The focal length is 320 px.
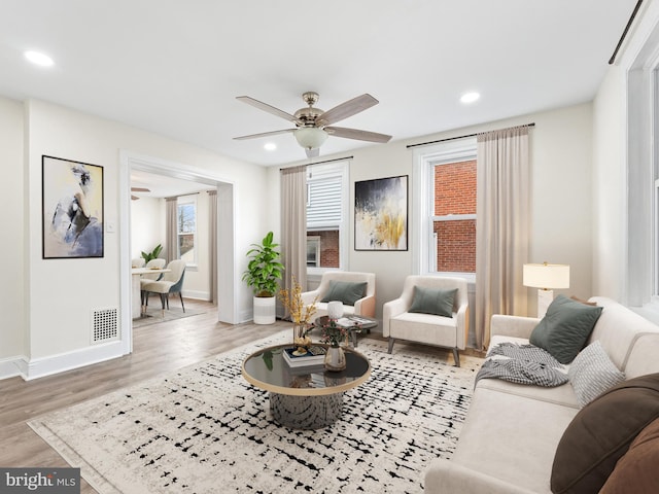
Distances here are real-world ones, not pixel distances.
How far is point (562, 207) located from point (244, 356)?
151 inches

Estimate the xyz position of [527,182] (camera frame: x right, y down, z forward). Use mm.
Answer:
(2216, -719, 3561)

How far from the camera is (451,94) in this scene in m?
3.08

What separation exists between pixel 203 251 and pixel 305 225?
11.8 feet

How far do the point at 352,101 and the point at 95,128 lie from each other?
9.90 ft

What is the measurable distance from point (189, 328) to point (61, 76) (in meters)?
3.47

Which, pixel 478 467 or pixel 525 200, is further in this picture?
pixel 525 200

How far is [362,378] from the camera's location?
6.88ft

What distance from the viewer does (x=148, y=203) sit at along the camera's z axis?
8562 millimetres

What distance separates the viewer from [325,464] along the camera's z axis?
1.78m

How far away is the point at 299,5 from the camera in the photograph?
1.94 m

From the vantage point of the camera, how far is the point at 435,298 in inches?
146

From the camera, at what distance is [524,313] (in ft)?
11.7

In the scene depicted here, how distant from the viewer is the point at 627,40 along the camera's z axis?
2.20m

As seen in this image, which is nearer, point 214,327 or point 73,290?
point 73,290

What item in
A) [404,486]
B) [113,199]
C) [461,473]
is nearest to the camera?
[461,473]

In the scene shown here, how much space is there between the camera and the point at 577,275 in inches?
133

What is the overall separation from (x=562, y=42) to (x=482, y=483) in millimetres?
2852

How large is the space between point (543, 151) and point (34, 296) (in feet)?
17.9

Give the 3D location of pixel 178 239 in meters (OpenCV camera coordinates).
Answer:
(-3.93, -0.20, 8.29)

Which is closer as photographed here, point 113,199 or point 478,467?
point 478,467

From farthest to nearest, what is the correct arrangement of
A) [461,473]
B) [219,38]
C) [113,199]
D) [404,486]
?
[113,199], [219,38], [404,486], [461,473]

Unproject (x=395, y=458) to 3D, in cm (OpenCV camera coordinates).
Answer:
(38, 122, 184)
